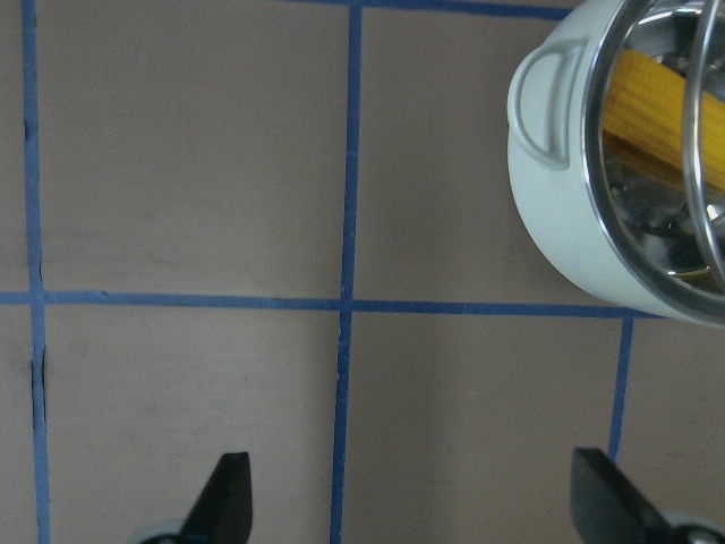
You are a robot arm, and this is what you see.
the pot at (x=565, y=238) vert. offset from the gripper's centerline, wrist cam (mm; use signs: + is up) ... +61
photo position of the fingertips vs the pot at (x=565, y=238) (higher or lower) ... lower
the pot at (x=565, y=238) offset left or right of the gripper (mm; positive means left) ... -117
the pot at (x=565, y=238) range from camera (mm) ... 339
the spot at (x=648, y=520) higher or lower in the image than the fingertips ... lower
